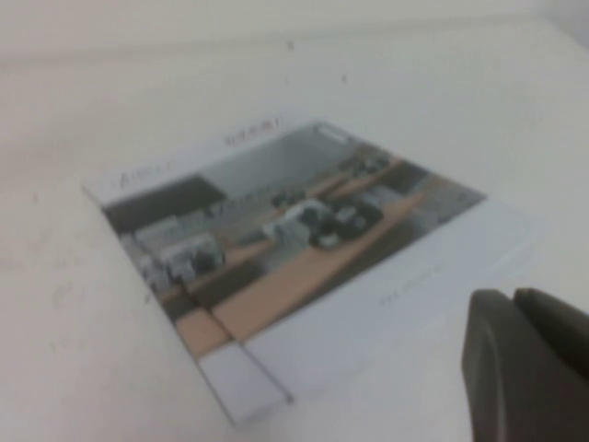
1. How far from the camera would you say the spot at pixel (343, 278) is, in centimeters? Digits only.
34.3
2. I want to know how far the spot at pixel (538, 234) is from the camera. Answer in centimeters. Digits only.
36.5
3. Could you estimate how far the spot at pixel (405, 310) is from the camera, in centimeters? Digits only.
31.7
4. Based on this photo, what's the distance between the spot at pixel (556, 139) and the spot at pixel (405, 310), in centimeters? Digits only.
24.5
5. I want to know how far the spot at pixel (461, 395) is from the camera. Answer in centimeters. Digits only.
27.1
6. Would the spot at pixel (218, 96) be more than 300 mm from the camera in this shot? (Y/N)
Y
